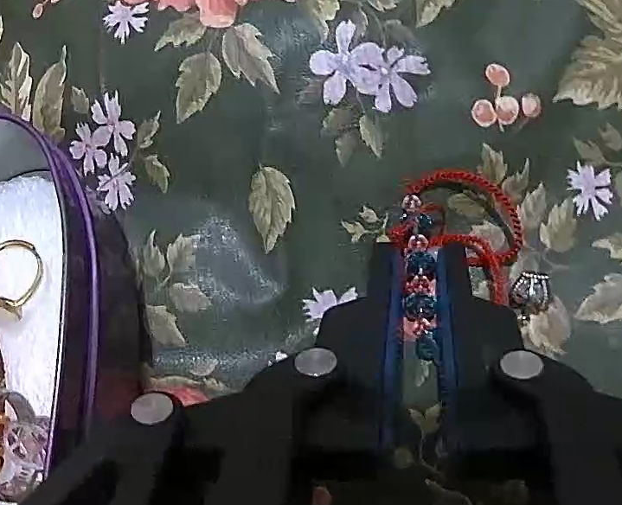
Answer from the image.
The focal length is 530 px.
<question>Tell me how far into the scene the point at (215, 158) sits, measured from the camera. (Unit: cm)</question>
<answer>approx. 12.9 centimetres</answer>
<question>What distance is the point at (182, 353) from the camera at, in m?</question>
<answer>approx. 0.125 metres</answer>
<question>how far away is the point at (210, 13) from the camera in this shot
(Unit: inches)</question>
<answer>approx. 5.1 inches</answer>
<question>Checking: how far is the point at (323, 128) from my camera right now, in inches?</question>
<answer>approx. 4.9 inches</answer>
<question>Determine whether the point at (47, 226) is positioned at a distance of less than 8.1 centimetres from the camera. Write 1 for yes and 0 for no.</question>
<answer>0</answer>
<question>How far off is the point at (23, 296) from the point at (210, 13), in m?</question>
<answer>approx. 0.085 metres</answer>
